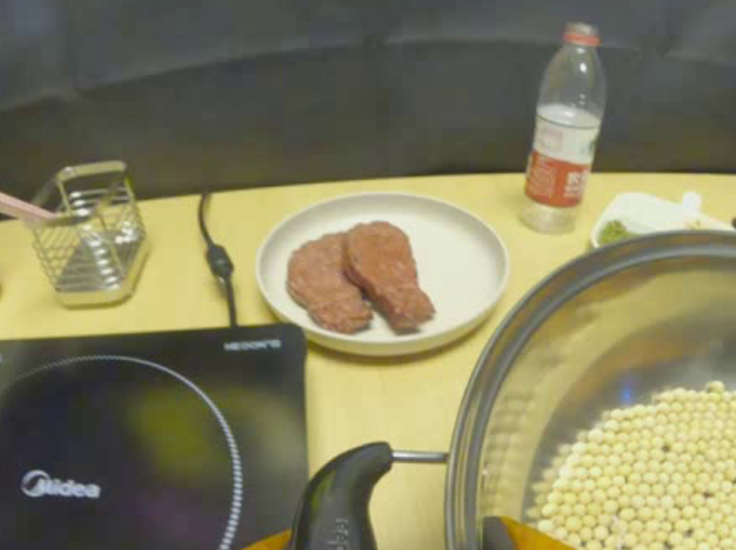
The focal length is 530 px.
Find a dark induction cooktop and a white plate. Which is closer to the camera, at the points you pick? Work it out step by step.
Dark induction cooktop: at (102, 465), depth ≈ 24.1 cm
White plate: at (459, 252), depth ≈ 47.4 cm
Depths: 24.1 < 47.4
Closer: dark induction cooktop
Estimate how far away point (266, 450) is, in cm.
25.8
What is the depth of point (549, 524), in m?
0.192
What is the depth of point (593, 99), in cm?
42.0
